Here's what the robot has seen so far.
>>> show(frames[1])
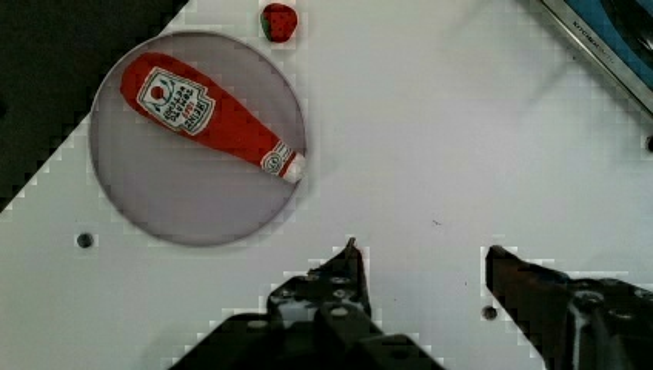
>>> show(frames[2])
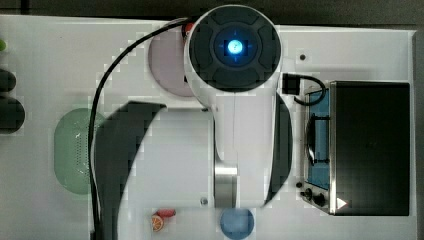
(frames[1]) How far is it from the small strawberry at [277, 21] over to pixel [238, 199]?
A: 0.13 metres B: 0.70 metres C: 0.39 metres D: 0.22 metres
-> D
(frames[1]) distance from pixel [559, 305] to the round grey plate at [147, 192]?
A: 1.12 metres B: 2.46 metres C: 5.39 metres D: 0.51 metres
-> D
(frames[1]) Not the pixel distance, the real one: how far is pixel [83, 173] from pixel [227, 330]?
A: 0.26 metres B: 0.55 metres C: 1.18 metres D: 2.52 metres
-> B
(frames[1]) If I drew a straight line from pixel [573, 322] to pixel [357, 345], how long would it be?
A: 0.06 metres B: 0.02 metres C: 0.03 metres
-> A
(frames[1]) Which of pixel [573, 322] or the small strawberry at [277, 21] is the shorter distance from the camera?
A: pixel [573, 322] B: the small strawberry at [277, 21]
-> A
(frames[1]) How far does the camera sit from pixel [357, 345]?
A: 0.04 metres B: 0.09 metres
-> B
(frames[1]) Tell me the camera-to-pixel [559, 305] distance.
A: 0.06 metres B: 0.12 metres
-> B
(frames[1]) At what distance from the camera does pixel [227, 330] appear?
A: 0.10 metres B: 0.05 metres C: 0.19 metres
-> A
